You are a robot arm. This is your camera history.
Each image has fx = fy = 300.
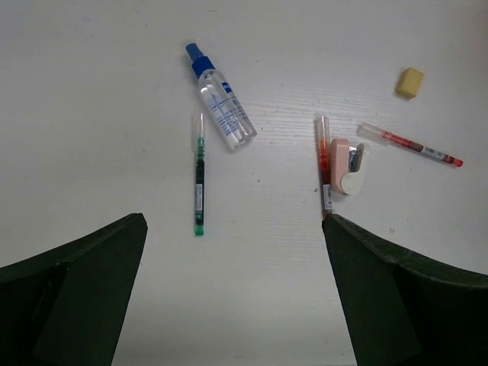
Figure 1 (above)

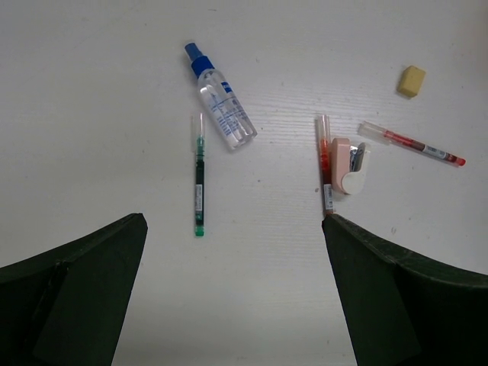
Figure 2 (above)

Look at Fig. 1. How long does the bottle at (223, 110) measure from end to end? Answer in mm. Estimated 128 mm.
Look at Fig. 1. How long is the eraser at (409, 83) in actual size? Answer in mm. I'd guess 38 mm.
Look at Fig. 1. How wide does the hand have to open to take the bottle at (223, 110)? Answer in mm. 41 mm, roughly.
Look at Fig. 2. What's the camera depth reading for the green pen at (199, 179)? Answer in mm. Somewhere near 335 mm.
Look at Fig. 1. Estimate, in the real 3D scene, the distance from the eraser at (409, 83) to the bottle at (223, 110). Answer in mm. About 237 mm, straight-line.
